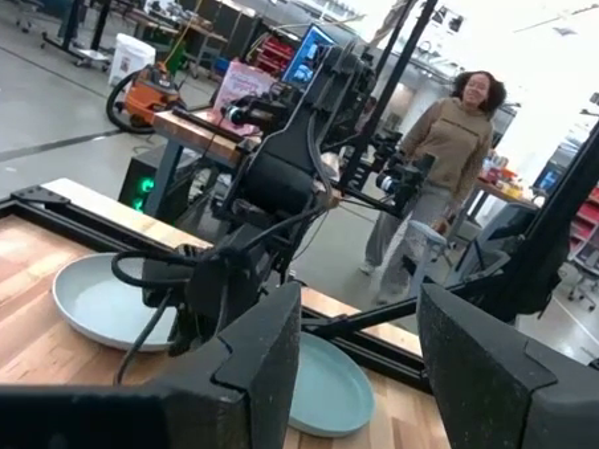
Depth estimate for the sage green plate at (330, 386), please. 0.61 meters
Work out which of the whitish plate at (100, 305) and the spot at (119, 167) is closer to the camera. the whitish plate at (100, 305)
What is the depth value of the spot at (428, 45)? 4.82 meters
